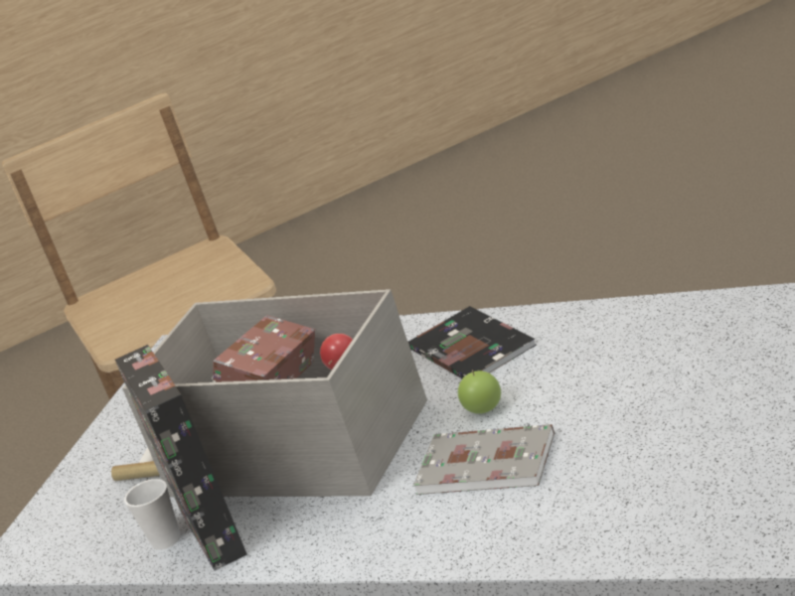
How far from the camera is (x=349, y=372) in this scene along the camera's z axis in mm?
2482

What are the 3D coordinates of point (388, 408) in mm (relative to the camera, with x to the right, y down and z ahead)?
(-15, 178, 2592)

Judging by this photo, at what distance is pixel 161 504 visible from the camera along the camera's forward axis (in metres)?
2.522

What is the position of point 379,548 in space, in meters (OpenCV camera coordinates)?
(-0.027, 0.372, 2.396)

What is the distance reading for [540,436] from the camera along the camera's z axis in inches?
98.39

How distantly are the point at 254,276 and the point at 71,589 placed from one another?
4.306 ft

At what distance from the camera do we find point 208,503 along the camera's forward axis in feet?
7.947

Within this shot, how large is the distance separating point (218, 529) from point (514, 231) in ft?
7.627

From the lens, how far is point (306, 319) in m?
2.715

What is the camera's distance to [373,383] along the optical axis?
2.551m

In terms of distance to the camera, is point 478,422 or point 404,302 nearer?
point 478,422

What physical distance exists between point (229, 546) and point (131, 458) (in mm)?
444

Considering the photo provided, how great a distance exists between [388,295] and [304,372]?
0.847ft

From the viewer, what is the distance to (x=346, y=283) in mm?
4645

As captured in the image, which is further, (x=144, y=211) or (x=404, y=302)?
(x=144, y=211)

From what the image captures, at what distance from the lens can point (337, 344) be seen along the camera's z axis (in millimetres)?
2583
